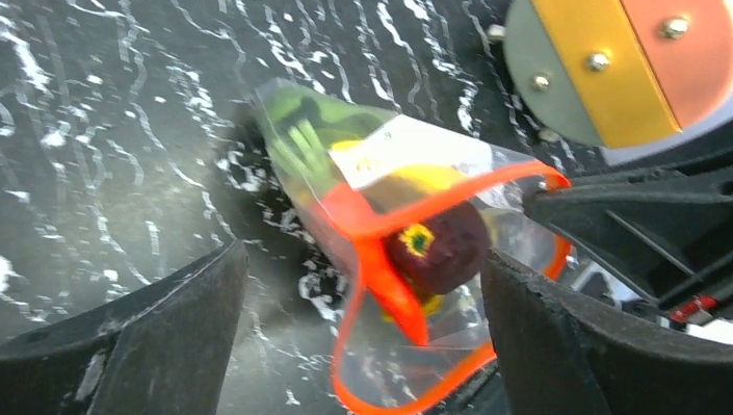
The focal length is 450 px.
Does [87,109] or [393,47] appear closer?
[87,109]

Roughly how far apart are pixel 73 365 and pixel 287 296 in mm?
353

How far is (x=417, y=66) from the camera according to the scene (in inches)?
20.71

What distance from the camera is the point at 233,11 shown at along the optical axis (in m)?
0.415

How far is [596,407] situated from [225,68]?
405mm

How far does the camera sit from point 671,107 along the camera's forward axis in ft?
1.542

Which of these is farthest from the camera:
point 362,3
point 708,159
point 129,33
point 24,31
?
point 362,3

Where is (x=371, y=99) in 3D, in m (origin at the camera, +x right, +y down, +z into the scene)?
(0.006, -0.117, 0.486)

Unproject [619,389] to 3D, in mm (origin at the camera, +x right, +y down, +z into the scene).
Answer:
(37, 27, 66)

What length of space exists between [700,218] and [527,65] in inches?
15.77

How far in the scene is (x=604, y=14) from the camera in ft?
1.498

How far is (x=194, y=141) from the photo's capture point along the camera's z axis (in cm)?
38.4

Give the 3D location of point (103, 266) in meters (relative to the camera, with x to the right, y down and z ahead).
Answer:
(-0.199, 0.045, 0.338)

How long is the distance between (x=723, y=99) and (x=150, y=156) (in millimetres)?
541

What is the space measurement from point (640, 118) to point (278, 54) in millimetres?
398

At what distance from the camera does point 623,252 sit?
0.220 metres

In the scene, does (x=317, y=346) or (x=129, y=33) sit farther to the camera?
(x=317, y=346)

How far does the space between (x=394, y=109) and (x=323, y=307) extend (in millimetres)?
228

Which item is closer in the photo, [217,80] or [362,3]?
[217,80]

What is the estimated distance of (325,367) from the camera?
0.425 m

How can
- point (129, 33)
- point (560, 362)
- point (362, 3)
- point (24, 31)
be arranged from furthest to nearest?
point (362, 3) → point (129, 33) → point (24, 31) → point (560, 362)

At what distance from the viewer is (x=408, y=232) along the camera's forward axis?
0.302m

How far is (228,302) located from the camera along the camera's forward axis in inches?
5.26
